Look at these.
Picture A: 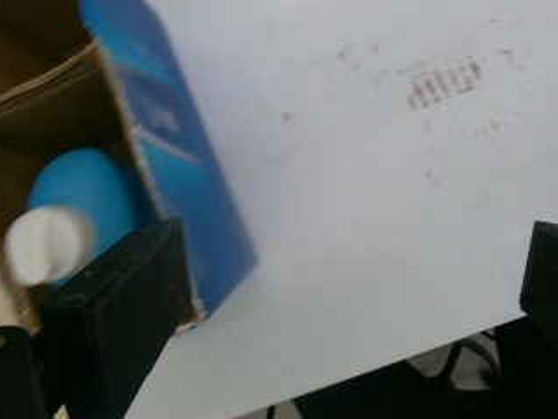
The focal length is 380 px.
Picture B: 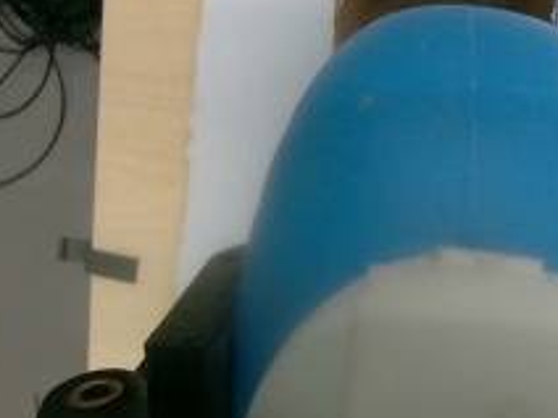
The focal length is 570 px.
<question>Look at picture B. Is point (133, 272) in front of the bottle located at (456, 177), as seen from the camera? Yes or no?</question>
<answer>no</answer>
